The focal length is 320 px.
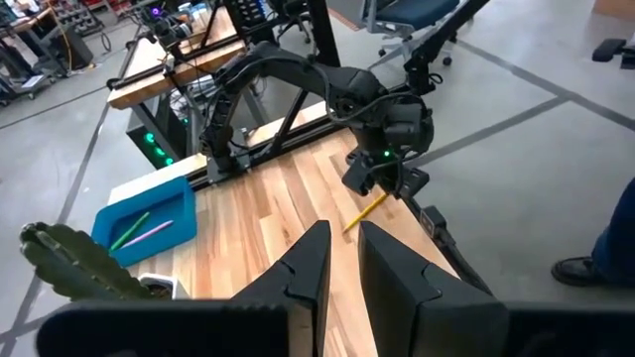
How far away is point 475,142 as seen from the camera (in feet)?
6.52

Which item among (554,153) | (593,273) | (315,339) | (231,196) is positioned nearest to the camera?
(315,339)

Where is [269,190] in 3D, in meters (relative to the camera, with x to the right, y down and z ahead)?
(-0.132, 0.025, 0.843)

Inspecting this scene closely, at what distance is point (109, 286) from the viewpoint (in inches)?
16.79

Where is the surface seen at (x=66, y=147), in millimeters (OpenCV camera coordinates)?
(-2848, -386, 3581)

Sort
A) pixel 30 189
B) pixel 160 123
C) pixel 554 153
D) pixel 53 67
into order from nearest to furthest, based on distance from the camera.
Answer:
pixel 554 153
pixel 160 123
pixel 30 189
pixel 53 67

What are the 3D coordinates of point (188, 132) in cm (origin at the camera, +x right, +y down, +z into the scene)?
(-104.7, -39.1, 254.7)

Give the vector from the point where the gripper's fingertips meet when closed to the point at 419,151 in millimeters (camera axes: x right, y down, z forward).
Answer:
(154, -69, 419)

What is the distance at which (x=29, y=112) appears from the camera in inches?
189.58

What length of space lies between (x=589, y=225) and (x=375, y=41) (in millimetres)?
2465

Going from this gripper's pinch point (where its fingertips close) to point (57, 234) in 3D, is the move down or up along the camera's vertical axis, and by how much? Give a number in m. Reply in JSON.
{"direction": "down", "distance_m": 0.043}

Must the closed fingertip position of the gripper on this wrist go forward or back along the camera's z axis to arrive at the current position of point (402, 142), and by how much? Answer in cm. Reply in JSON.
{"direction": "forward", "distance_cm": 40.7}

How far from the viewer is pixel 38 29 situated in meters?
5.68

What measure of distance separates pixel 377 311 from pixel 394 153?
1.600ft

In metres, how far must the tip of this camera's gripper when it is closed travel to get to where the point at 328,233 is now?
0.02

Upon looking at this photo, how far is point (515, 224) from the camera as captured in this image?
1.54 metres

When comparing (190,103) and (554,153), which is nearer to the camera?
(554,153)

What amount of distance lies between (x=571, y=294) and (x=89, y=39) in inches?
331.91

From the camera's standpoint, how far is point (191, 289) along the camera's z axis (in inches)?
27.17

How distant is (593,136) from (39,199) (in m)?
4.29

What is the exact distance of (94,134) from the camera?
362.4cm

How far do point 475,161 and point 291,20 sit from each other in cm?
135.2

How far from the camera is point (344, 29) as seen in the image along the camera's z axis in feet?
11.88

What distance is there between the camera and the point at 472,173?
1.82 meters

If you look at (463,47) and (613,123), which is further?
(463,47)

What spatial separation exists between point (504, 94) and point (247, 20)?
178.8cm
